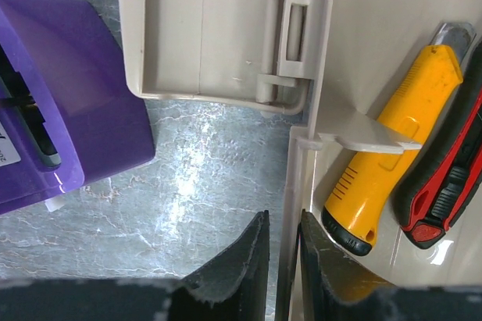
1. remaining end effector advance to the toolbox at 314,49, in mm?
About 23 millimetres.
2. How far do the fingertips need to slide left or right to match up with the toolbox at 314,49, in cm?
1.1 centimetres to the right.
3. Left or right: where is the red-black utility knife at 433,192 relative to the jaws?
Right.
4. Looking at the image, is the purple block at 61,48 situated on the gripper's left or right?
Left.
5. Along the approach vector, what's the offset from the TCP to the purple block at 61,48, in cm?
About 5.5 centimetres.
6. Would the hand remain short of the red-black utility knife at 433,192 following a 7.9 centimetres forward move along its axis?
No.
